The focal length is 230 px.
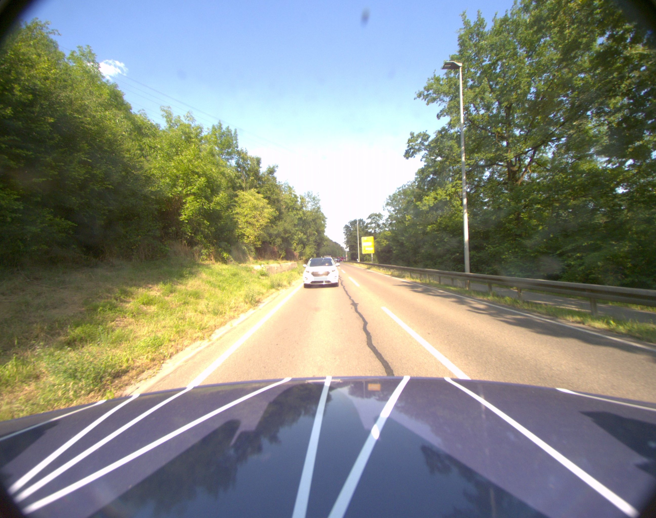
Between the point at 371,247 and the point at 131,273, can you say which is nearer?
the point at 131,273

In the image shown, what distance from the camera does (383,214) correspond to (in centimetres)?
7223

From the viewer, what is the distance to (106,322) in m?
4.89

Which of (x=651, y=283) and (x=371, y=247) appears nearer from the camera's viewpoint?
(x=651, y=283)

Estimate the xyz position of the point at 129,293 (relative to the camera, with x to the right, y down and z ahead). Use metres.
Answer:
(-5.53, 0.88, 6.38)

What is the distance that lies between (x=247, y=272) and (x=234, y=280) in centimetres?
340

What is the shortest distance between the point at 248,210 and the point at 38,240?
1517cm

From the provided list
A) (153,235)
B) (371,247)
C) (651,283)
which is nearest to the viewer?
(651,283)

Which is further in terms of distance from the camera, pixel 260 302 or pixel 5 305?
pixel 260 302

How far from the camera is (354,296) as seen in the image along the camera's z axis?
10135 mm

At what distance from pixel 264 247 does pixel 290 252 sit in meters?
10.0

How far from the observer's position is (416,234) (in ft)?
72.1

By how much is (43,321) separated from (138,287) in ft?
9.49

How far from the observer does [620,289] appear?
24.3ft

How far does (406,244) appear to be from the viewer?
26378 mm

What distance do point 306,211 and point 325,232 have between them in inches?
845

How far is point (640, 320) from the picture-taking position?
5.75 m

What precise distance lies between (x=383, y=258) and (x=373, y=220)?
29.1 m

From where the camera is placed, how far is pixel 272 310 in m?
7.73

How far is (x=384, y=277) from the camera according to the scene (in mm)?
19376

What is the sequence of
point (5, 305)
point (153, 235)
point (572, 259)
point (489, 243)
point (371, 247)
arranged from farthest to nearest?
point (371, 247)
point (489, 243)
point (153, 235)
point (572, 259)
point (5, 305)

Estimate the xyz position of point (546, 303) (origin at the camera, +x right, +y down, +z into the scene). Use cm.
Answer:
(756, 144, 803)

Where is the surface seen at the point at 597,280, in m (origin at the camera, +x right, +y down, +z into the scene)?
(9.57, 0.67, 8.23)
